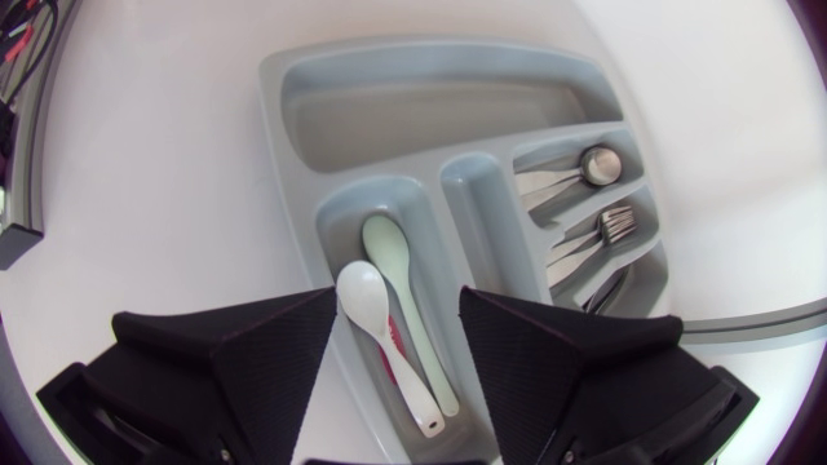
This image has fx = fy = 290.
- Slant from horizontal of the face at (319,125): 1 deg
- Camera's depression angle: 64 deg
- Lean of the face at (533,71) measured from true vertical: 5 deg
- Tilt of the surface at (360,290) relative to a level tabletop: 10 deg
